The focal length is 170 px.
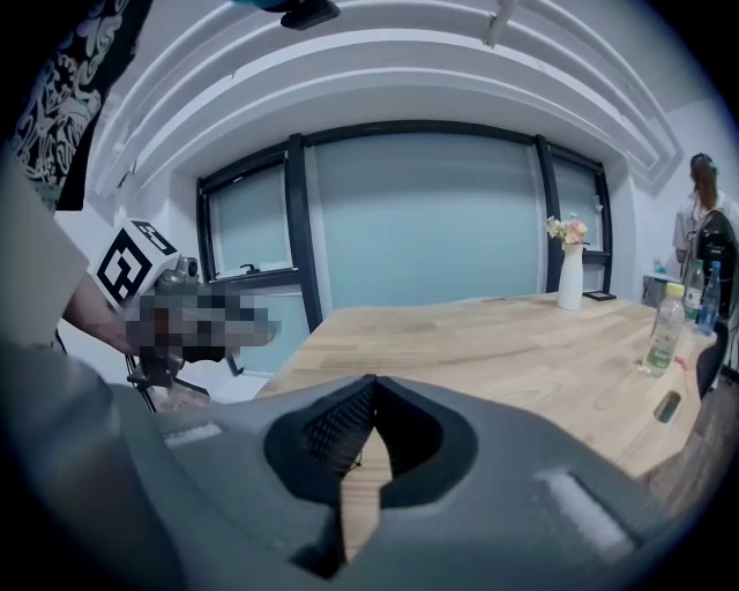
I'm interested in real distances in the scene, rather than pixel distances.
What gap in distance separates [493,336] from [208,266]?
1877 millimetres

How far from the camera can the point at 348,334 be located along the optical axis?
516 mm

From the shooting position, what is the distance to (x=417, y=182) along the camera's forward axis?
3.172 feet

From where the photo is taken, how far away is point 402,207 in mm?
1009

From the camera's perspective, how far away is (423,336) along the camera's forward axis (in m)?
0.45

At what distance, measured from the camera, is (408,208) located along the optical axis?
1.01 meters

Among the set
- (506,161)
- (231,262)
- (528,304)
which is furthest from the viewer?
(231,262)

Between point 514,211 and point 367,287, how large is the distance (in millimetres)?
1162

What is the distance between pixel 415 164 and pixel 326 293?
103.4 centimetres

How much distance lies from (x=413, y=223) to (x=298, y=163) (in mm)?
828

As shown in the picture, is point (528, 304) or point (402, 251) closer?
point (528, 304)

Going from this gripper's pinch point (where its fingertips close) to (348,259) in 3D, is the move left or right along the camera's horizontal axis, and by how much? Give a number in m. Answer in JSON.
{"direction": "left", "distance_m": 0.138}

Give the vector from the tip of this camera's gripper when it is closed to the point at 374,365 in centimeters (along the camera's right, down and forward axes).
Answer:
(1.6, 9.5, 24.6)

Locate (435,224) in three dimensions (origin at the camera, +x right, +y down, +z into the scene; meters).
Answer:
(0.409, -0.442, 1.014)

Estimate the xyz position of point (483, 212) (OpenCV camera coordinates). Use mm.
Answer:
(738, -538, 970)

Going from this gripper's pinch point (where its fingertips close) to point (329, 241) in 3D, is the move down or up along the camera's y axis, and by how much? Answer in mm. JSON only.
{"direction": "up", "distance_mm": 399}

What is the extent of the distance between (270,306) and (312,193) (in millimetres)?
857

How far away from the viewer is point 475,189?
941mm

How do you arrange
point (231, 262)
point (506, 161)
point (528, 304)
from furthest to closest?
point (231, 262), point (506, 161), point (528, 304)

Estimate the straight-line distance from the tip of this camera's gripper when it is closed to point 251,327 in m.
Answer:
0.12

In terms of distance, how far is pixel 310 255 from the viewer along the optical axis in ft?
3.43

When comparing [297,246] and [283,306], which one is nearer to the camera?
[297,246]

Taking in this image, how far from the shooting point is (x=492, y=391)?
229 millimetres

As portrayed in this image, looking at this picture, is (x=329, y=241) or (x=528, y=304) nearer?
(x=528, y=304)

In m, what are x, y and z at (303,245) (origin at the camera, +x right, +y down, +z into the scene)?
(-0.412, -0.304, 1.007)

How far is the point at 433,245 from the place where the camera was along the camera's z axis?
1.04 metres

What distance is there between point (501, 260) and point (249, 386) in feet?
7.40
